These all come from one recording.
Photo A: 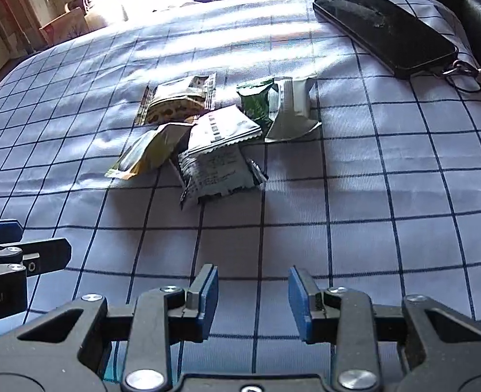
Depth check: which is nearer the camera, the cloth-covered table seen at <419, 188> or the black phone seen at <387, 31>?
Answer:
The cloth-covered table
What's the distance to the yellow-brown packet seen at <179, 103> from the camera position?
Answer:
29.0 cm
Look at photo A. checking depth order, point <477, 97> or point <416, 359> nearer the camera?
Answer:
Point <416, 359>
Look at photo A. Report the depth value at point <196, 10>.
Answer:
42.0 cm
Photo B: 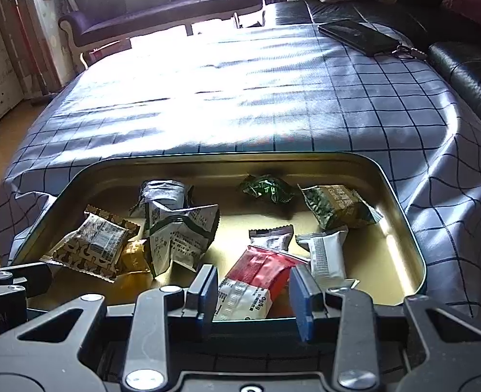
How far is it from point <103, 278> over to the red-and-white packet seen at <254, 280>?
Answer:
11.8 cm
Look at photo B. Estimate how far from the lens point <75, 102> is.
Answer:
55.8 cm
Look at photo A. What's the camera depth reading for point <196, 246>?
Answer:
22.5 cm
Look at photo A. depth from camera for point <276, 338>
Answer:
18.2 cm
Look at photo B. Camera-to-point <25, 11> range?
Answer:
216.1 cm
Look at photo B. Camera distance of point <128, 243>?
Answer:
28.2 cm
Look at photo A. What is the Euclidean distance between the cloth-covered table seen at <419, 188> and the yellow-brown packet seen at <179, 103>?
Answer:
19.6 cm
